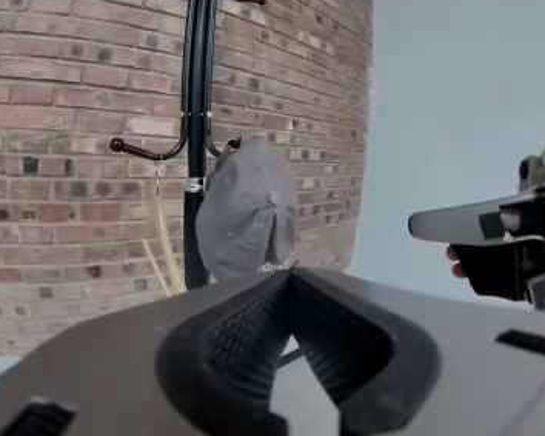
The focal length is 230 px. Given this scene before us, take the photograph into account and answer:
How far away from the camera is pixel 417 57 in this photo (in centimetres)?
84.2

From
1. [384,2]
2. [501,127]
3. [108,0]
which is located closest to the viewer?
[108,0]

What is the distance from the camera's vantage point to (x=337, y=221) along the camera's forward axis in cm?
117.0

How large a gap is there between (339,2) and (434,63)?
565 millimetres

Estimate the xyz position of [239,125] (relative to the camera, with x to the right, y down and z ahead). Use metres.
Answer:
(-0.113, -0.298, 0.718)

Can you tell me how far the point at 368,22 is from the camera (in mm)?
906

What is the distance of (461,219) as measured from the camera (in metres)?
0.151

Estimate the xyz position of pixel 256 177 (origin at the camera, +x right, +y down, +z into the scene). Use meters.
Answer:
(-0.020, -0.049, 0.287)

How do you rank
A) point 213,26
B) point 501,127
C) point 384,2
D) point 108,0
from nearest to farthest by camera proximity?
point 213,26 → point 108,0 → point 501,127 → point 384,2

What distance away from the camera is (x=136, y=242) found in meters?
0.655

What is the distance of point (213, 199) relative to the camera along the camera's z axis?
0.310 metres

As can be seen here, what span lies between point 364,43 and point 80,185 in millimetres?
1355

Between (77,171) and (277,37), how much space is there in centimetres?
77.8

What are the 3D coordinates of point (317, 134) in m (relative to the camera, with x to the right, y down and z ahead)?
(0.193, -0.348, 0.927)

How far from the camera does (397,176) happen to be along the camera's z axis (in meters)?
1.085

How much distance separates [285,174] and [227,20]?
63.8 cm

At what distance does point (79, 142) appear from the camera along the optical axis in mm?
487

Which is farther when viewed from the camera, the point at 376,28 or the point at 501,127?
the point at 376,28

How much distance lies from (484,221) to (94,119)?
749 mm

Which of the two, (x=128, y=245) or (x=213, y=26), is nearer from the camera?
(x=213, y=26)

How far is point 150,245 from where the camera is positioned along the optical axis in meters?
0.682

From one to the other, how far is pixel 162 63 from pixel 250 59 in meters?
0.292
